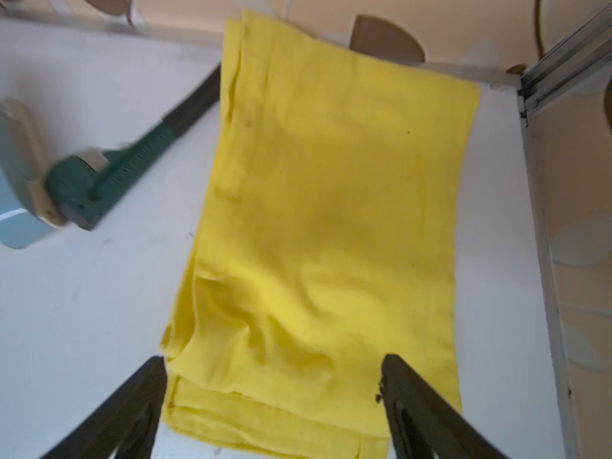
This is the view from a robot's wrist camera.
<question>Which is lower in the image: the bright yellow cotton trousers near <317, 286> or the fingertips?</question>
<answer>the fingertips</answer>
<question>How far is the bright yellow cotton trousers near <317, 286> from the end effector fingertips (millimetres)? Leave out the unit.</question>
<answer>124</answer>
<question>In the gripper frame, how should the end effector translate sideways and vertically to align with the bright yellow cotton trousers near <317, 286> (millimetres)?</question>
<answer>right by 39, down by 48</answer>
